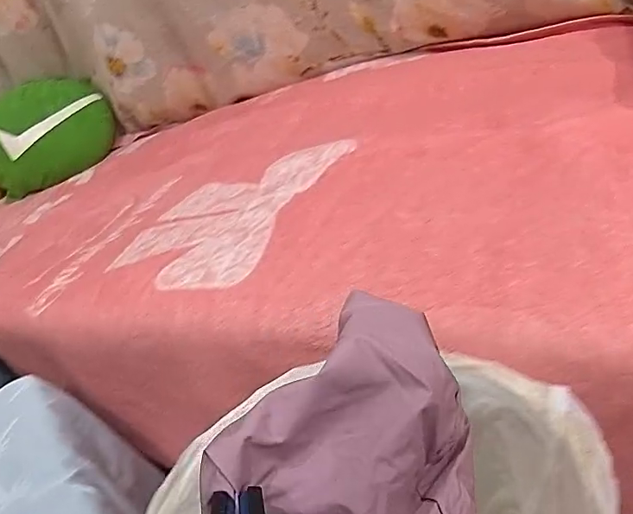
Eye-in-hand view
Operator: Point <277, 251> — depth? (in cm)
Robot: ~44.6cm
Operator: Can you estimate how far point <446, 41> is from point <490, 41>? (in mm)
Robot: ~87mm
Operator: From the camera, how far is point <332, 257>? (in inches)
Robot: ~16.2in
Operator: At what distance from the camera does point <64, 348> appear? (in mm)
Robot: ~528mm
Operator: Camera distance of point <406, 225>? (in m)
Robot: ~0.414m
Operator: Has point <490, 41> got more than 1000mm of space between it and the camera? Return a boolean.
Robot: false
